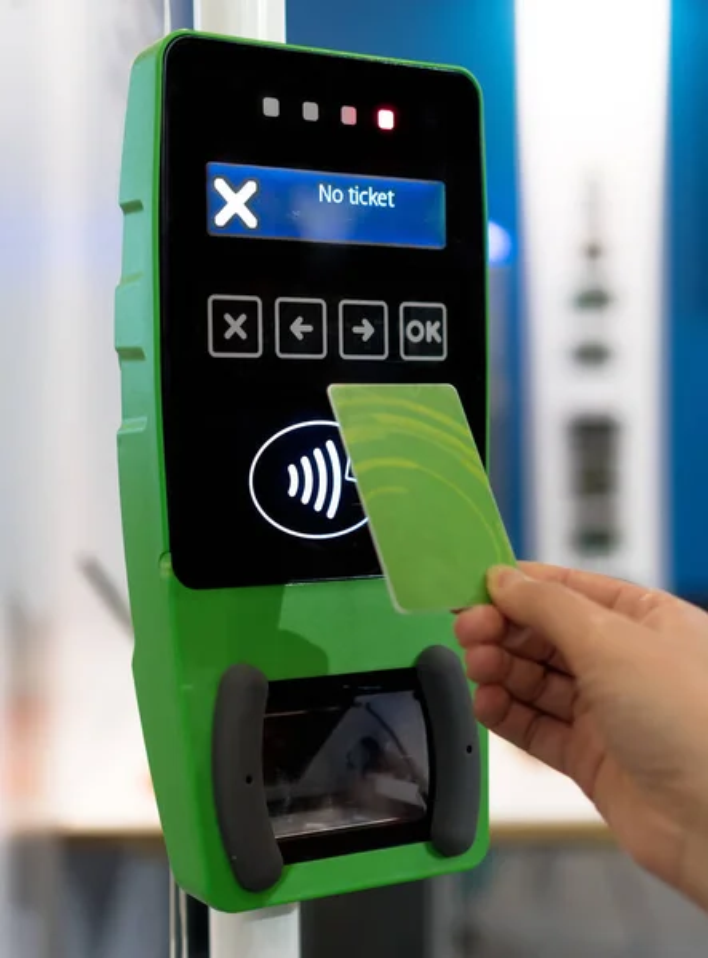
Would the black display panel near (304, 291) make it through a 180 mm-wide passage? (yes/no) Yes.
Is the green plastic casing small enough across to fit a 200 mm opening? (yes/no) Yes.
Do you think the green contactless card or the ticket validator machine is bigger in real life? The ticket validator machine.
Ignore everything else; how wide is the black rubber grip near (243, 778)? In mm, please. 17 mm.
